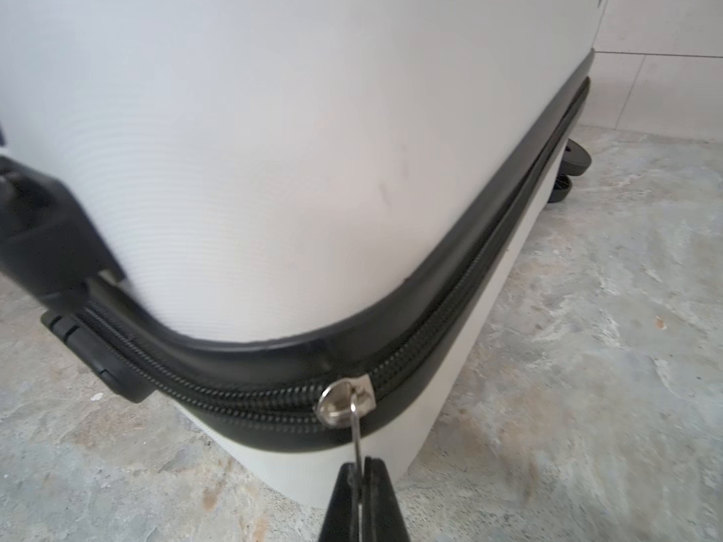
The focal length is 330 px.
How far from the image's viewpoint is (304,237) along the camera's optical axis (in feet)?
0.215

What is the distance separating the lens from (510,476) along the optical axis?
195 mm

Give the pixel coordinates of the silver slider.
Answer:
(344, 405)

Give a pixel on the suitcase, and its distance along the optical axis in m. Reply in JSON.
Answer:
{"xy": [261, 150], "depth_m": 0.058}

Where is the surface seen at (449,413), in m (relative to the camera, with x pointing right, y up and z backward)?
(0.060, -0.091, -0.225)

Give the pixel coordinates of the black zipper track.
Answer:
[477,273]

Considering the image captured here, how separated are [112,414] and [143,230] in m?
0.269

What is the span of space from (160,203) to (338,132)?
0.113 feet

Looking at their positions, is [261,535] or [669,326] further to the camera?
[669,326]

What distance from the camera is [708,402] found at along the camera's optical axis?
20.9 centimetres

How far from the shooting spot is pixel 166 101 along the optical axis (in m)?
0.055

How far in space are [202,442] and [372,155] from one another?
24.2 centimetres

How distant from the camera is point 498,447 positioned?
20.7cm

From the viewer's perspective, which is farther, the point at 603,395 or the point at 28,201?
the point at 603,395

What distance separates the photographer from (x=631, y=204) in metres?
0.344

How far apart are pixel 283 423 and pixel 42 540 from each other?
235mm

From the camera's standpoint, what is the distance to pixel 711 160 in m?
0.374

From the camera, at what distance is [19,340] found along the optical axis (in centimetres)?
32.6

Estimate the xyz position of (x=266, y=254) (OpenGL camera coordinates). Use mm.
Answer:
(-18, 3, -65)

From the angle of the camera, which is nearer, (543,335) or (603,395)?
(603,395)
